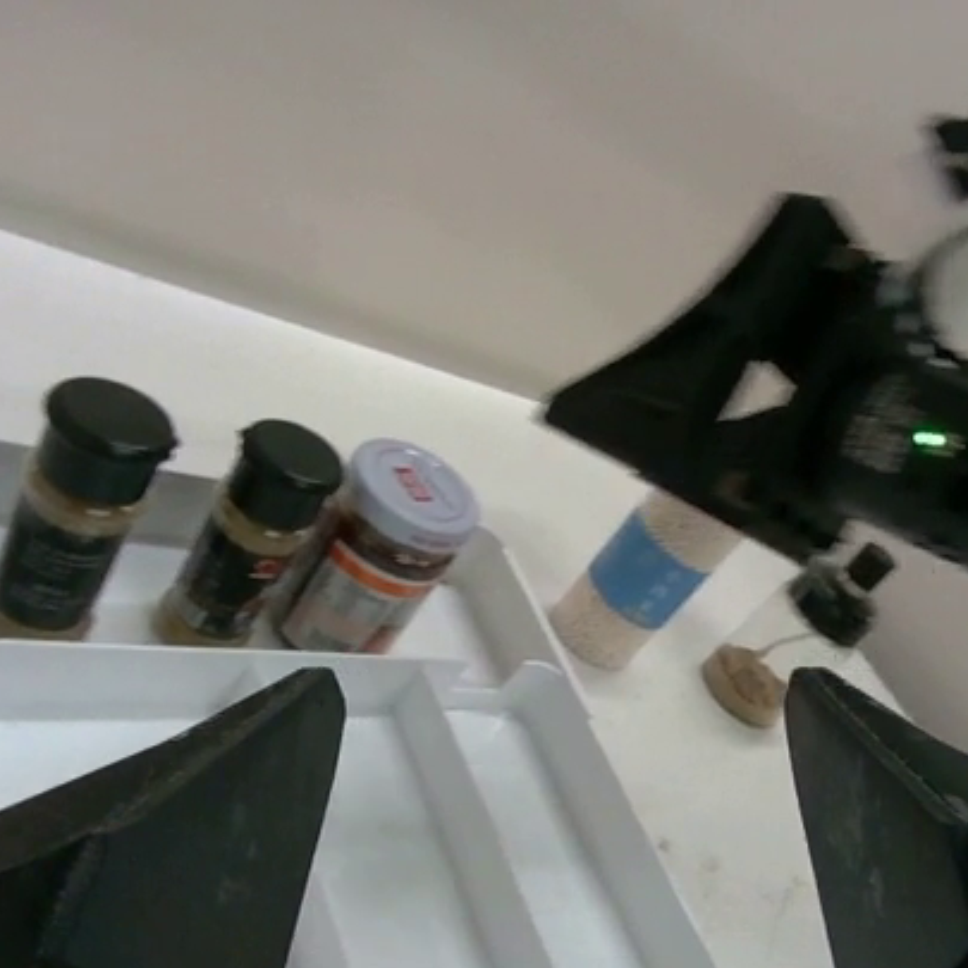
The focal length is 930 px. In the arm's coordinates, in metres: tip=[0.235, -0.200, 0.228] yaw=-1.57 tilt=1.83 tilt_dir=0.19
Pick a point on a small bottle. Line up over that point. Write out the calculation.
Small bottle: pixel (99, 452)
Spot straight below the gripper: below the picture
Error right in the picture ~ -0.111 m
Error up in the picture ~ 0.154 m
Picture right, in the arm's axes = (cos(yaw), sin(yaw)) = (cos(-1.57), sin(-1.57)) = (0.001, -1.000)
Picture up, in the arm's axes = (-sin(yaw), cos(yaw)) = (1.000, 0.001)
Move = error right * picture right + error up * picture up = -0.111 * (0.001, -1.000) + 0.154 * (1.000, 0.001) = (0.154, 0.111) m
Goal = tip + move = (0.235, -0.200) + (0.154, 0.111) = (0.389, -0.089) m
Length of the move = sqrt(0.154**2 + 0.111**2) = 0.190 m
Lined up to begin with (within 0.02 m)? 0.190 >= 0.02, so no
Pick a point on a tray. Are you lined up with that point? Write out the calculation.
Tray: pixel (481, 620)
Spot straight below the gripper: below the picture
Error right in the picture ~ 0.065 m
Error up in the picture ~ 0.315 m
Picture right, in the arm's axes = (cos(yaw), sin(yaw)) = (cos(-1.57), sin(-1.57)) = (0.001, -1.000)
Picture up, in the arm's axes = (-sin(yaw), cos(yaw)) = (1.000, 0.001)
Move = error right * picture right + error up * picture up = 0.065 * (0.001, -1.000) + 0.315 * (1.000, 0.001) = (0.315, -0.065) m
Goal = tip + move = (0.235, -0.200) + (0.315, -0.065) = (0.550, -0.265) m
Length of the move = sqrt(0.315**2 + (-0.065)**2) = 0.322 m
Lined up (within 0.02 m)? 0.322 >= 0.02, so no
